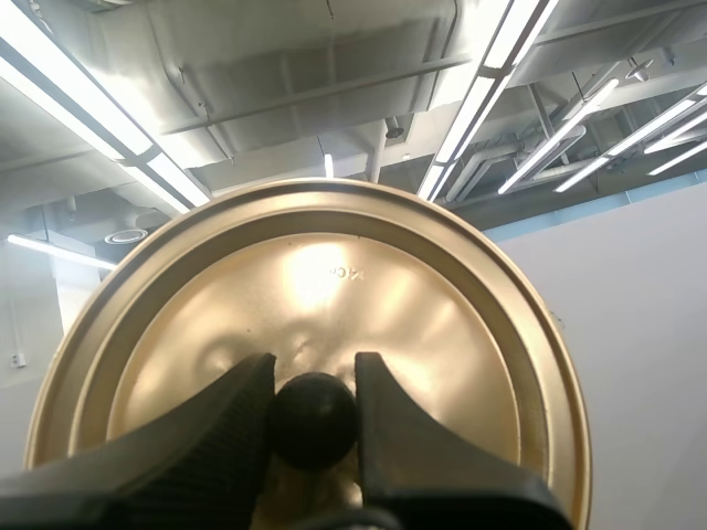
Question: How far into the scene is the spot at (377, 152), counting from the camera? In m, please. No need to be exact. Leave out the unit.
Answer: 4.35

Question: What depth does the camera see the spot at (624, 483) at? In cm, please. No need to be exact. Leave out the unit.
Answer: 60

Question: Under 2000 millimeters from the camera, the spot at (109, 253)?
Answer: Nope.

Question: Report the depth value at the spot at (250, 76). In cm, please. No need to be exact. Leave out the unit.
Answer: 208

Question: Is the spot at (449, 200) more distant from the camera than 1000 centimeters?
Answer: Nope.

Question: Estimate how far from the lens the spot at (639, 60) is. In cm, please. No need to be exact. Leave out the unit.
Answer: 314

